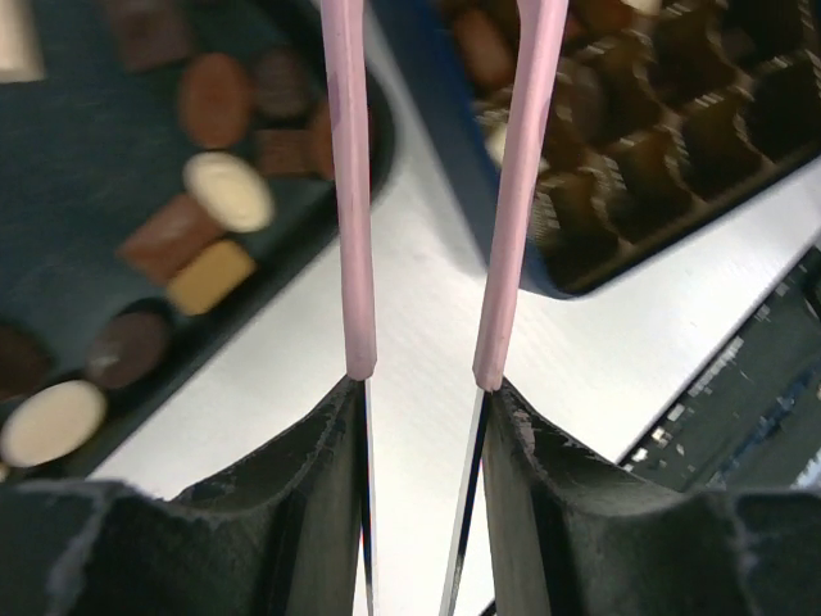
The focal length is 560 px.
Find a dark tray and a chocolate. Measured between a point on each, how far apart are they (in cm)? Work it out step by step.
Dark tray: at (32, 167), depth ≈ 21.9 cm
Chocolate: at (217, 89), depth ≈ 21.9 cm
Gap across the image ≈ 8.0 cm
Depth gap = 21.9 − 21.9 = 0.0 cm
Total distance = √(gap across the image² + depth gap²) = √(8.0² + 0.0²) = 8.0 cm
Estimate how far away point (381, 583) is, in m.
0.295
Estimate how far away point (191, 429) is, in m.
0.253
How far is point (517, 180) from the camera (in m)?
0.104
